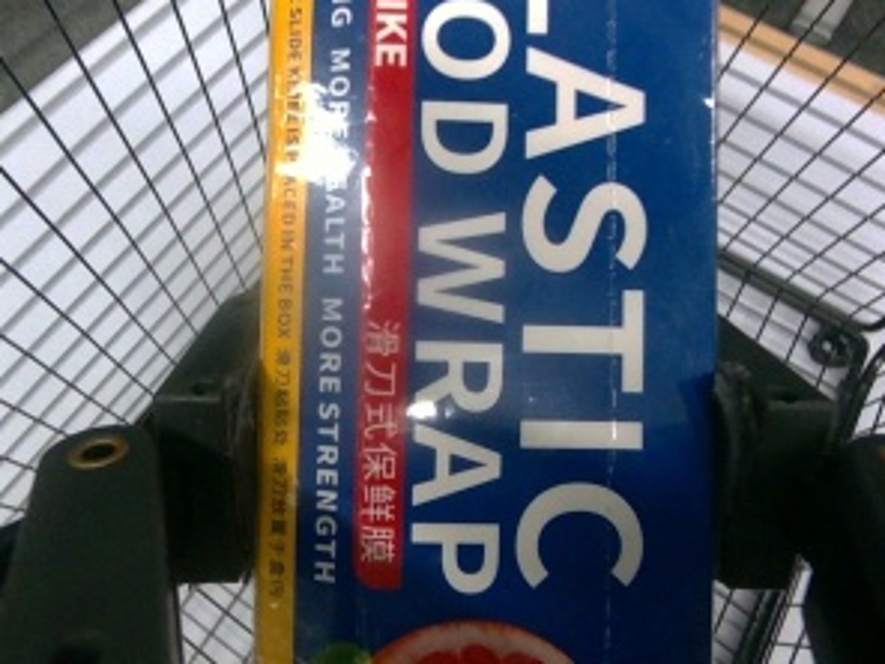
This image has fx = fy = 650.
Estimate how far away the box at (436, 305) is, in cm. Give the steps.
Physical size ~ 4.6 cm
Opposite edges: (264, 305), (713, 305)
Size in pixels = 713 - 264 = 449 px
Depth = focal length * physical size / size in pixels = 650 * 4.6 / 449 = 6.7 cm
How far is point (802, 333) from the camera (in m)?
0.24
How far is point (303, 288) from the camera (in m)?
0.07
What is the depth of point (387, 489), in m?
0.07
